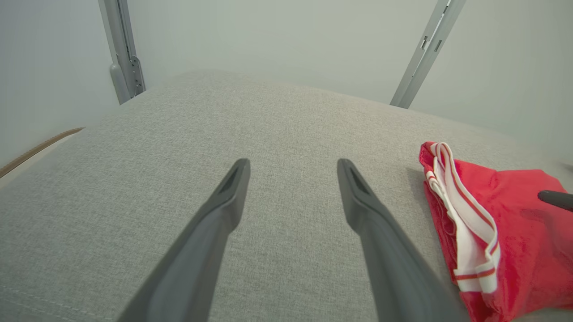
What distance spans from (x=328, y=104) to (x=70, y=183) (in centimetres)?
37.8

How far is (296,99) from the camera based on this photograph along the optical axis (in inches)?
16.08

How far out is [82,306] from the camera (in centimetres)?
14.4

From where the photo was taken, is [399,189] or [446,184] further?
[399,189]

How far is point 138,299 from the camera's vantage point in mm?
51

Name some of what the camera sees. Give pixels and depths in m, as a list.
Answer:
- garment [515, 232]: 0.189 m

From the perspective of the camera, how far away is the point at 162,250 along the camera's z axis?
0.176 meters

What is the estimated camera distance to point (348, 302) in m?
0.171

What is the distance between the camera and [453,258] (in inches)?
7.56

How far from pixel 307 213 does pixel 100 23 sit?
0.806m

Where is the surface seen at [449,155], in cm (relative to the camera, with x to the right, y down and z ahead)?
(17.8, 0.2, 23.3)

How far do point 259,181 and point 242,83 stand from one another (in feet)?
0.893

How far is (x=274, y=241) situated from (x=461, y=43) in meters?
0.837

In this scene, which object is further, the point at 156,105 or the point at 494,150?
the point at 494,150

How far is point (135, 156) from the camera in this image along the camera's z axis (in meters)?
0.238

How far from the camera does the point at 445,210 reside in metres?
0.216

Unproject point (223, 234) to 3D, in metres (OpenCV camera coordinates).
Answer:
(-0.021, 0.028, 0.074)

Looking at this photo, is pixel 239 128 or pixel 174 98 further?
pixel 174 98
